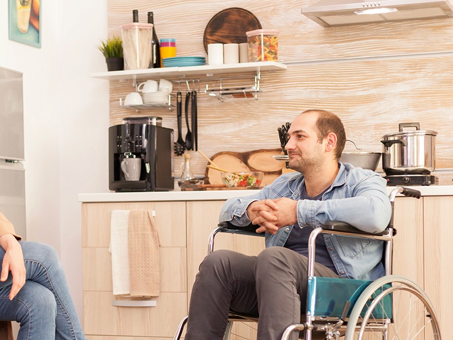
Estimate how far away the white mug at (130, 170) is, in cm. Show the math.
Opposite edges: (130, 157), (130, 181)
Actual size ≈ 10.3 cm
Size in the image = 181 - 157 = 24 px
Focal length ≈ 840 px
Depth = focal length · actual size / size in the image = 840 · 10.3 / 24 = 360.5 cm
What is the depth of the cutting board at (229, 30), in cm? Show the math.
Opposite edges: (203, 40), (261, 25)
Actual size ≈ 28.6 cm
Size in the image = √((261 - 203)² + (40 - 25)²) = 60 px
Depth = focal length · actual size / size in the image = 840 · 28.6 / 60 = 400.4 cm
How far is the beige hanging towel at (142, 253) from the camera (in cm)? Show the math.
Opposite edges: (142, 209), (146, 297)
Actual size ≈ 36.6 cm
Size in the image = √((146 - 142)² + (297 - 209)²) = 88 px
Depth = focal length · actual size / size in the image = 840 · 36.6 / 88 = 349.4 cm
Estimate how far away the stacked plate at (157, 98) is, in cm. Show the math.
Opposite edges: (142, 97), (169, 97)
Actual size ≈ 13.1 cm
Size in the image = 169 - 142 = 27 px
Depth = focal length · actual size / size in the image = 840 · 13.1 / 27 = 407.6 cm
